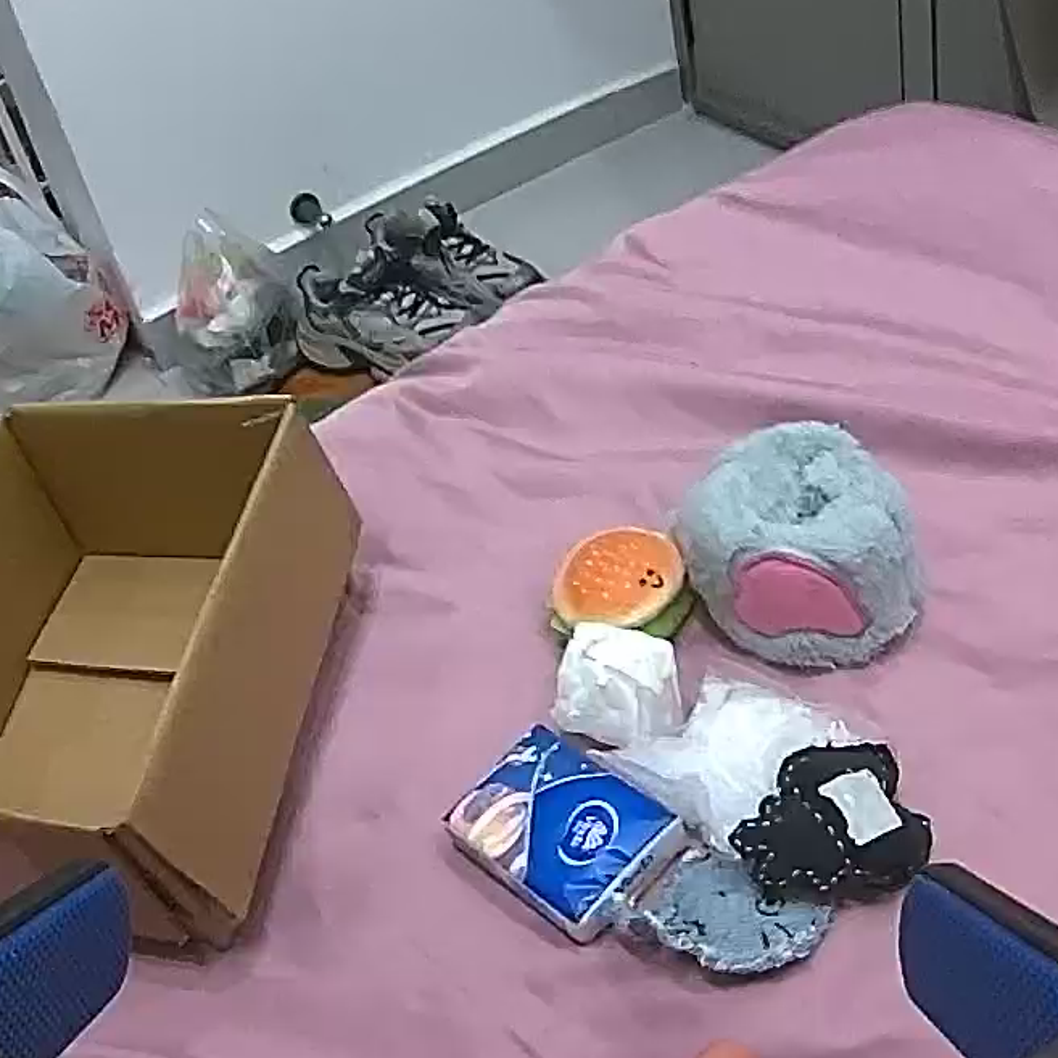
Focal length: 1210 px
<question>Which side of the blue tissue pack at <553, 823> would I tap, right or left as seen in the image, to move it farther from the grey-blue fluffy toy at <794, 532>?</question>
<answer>Right.</answer>
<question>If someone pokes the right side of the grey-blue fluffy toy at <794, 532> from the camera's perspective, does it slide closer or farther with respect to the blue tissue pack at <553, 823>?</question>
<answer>Closer.</answer>
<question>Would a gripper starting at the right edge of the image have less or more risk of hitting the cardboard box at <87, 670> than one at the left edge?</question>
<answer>Less.</answer>
